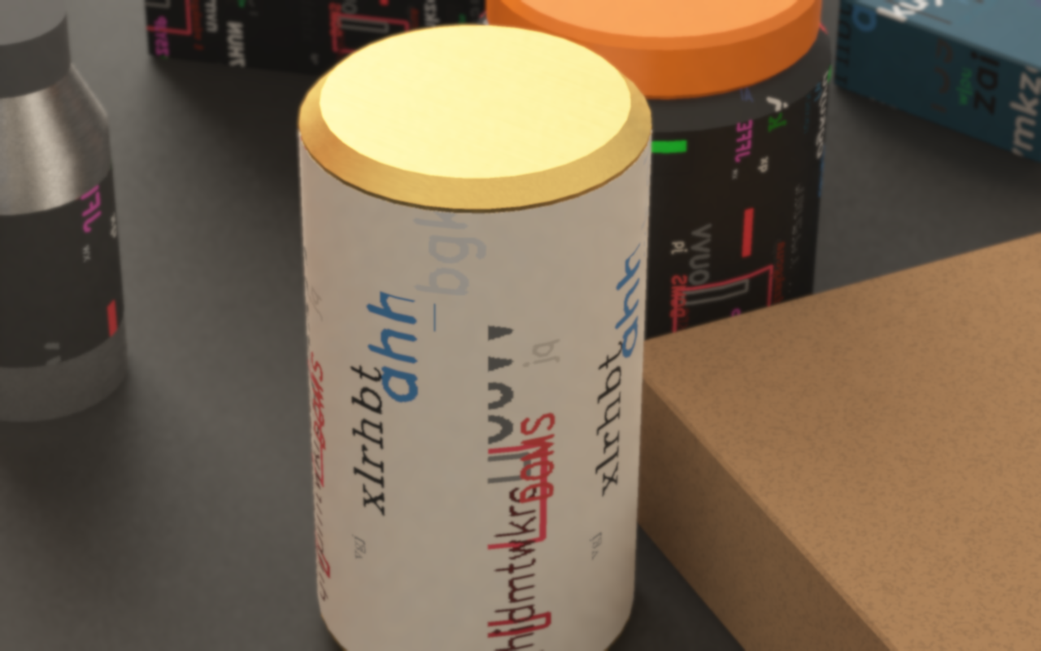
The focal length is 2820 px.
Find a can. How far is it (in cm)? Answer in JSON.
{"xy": [475, 340], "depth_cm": 51.7}
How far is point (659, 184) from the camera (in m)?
0.608
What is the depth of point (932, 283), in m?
0.626
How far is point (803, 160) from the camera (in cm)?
62.5
